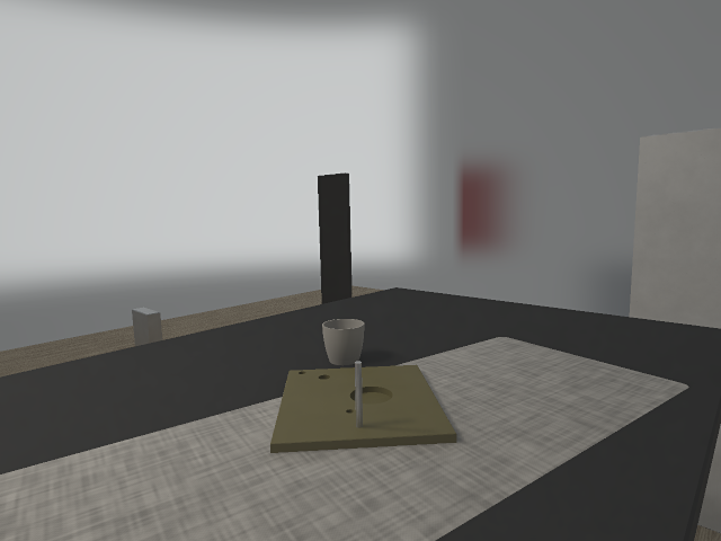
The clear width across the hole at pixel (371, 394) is 4.3 cm.
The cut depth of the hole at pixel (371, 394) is 0.6 cm.
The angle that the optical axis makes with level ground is 8°.
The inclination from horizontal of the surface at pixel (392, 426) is 0°.
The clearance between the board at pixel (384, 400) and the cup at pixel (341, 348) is 2.8 cm.
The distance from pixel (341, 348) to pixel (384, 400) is 11.6 cm.
